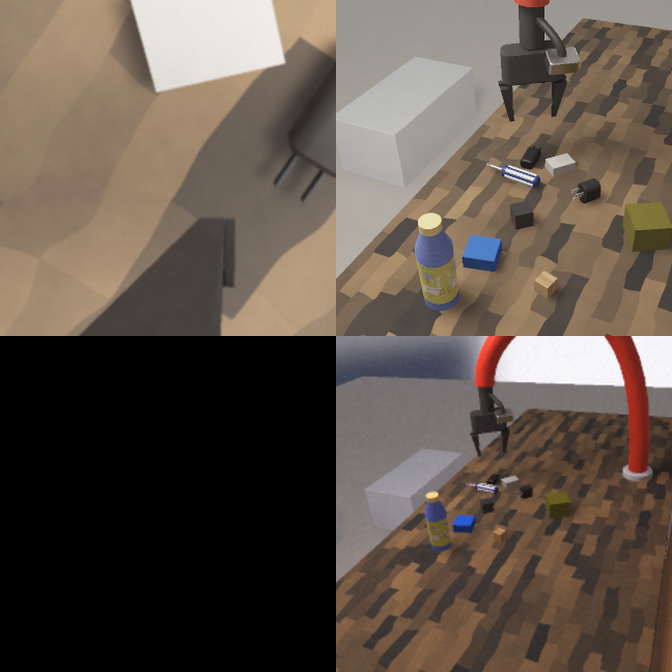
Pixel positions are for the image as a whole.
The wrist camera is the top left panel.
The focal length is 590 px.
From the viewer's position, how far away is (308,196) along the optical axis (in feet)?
0.739

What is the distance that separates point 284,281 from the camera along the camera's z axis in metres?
0.255

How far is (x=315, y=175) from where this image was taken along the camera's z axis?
0.236 meters

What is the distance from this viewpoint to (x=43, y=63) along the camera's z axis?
0.233 metres

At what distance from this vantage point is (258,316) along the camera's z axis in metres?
0.262

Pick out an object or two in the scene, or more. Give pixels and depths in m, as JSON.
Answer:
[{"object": "block", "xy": [209, 28], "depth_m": 0.203}]

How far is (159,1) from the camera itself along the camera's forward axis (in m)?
0.202

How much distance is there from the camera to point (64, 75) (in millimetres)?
234
